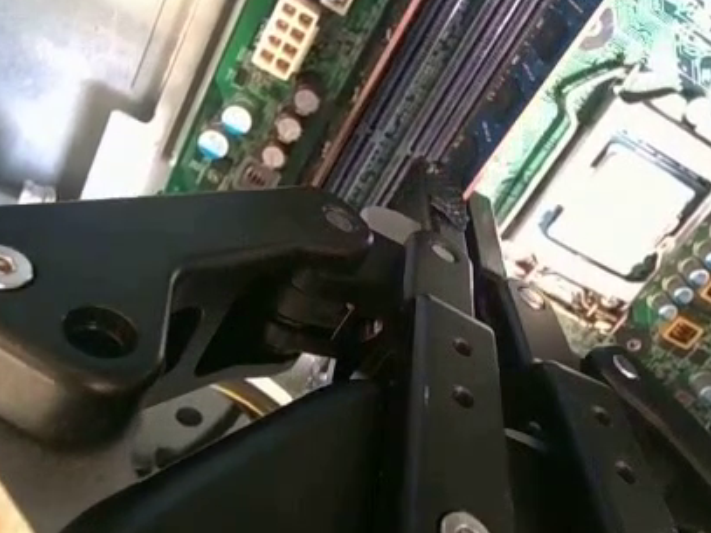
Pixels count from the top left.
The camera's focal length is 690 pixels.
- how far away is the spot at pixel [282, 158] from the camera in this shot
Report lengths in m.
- about 0.186 m
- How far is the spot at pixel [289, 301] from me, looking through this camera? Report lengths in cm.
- about 10.6 cm
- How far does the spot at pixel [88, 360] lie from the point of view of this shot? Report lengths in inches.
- about 2.7 in
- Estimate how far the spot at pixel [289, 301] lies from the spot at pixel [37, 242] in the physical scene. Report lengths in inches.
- about 1.5 in
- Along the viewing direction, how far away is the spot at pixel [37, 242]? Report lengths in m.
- about 0.079 m
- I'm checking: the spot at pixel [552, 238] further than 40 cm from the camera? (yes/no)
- no
